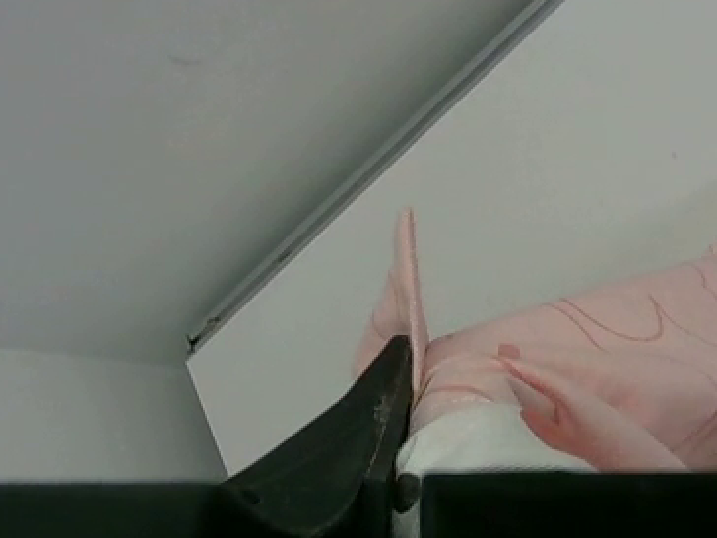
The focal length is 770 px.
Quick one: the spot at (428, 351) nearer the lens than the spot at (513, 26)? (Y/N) Y.
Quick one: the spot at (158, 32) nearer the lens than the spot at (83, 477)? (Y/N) Y.
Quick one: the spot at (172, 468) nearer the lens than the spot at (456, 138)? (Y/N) N.
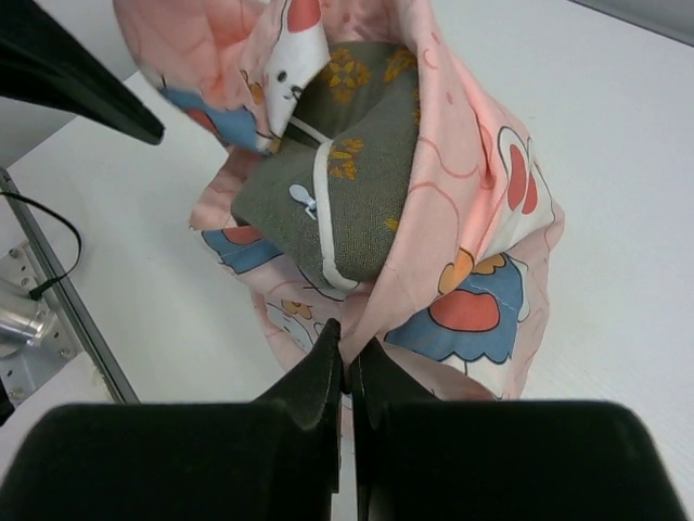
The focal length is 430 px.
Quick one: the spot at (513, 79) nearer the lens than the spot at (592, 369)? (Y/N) N.
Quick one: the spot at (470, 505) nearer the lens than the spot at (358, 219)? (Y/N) Y.
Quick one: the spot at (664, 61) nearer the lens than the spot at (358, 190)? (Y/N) N.
